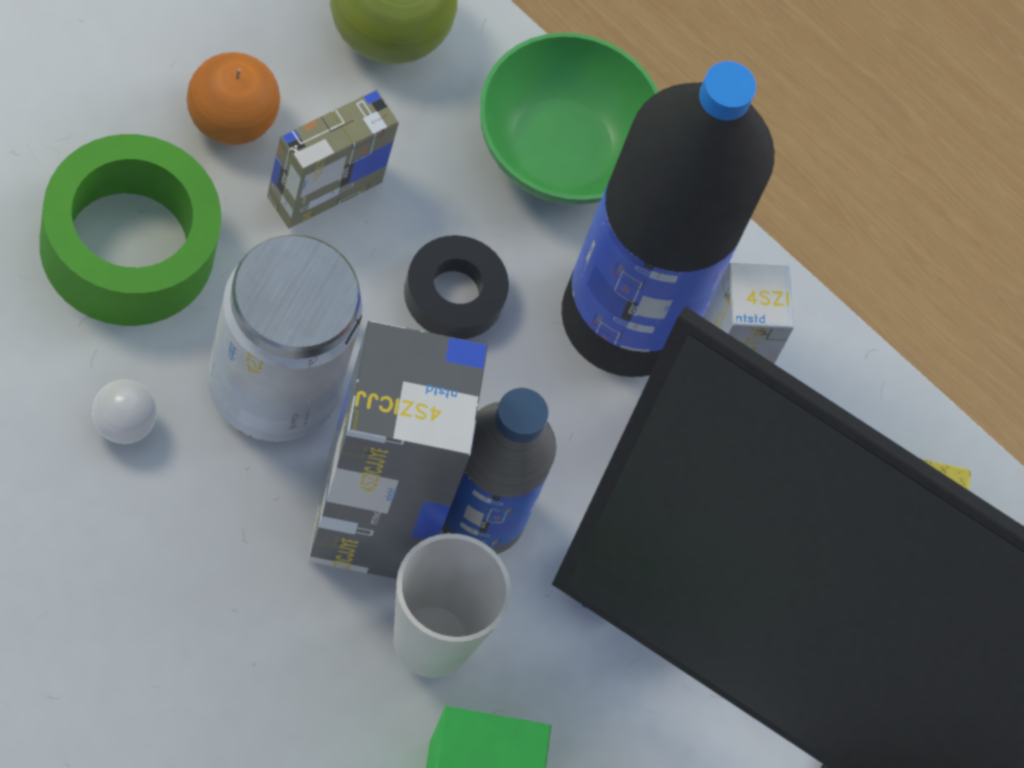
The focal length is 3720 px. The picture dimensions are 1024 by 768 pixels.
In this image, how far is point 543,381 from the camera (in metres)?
2.376

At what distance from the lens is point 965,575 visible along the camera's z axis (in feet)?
6.336

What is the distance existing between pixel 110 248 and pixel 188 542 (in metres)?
0.206

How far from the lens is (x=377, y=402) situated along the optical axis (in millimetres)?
2126

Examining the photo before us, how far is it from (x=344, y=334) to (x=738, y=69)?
0.289m

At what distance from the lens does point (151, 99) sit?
241.4cm

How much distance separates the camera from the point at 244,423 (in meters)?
2.308

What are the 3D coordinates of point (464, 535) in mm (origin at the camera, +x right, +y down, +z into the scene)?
(-28, 91, 2223)

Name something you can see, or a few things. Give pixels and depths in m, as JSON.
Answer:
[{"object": "box", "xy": [397, 447], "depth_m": 2.127}, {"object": "cup", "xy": [447, 602], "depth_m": 2.289}]

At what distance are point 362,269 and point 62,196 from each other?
201mm

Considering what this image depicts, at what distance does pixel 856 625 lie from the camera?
6.711 ft

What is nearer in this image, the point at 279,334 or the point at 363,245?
the point at 279,334

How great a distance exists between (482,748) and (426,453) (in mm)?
191

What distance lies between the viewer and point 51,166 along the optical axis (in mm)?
2383

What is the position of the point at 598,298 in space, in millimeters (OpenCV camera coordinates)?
(54, -53, 2319)

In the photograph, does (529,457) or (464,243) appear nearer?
(529,457)

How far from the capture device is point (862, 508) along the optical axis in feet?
6.358

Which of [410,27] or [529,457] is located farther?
[410,27]
